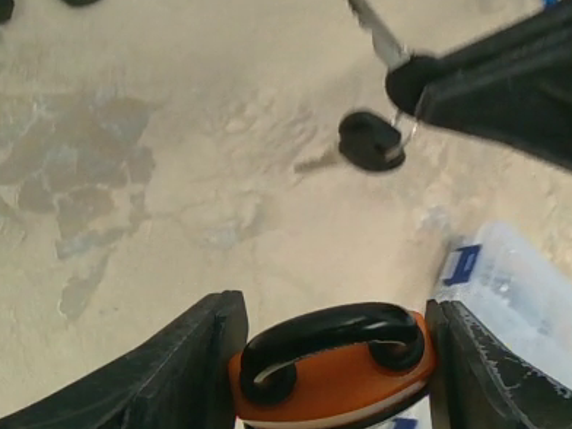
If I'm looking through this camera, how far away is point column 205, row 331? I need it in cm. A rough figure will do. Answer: About 11 cm from the camera.
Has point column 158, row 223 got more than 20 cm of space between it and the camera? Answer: Yep.
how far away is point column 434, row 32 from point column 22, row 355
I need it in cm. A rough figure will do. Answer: About 35 cm.
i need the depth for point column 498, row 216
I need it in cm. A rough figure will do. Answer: Around 47 cm.
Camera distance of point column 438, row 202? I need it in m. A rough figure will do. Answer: Depth: 0.44 m.
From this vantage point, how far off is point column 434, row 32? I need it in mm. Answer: Estimated at 472 mm.
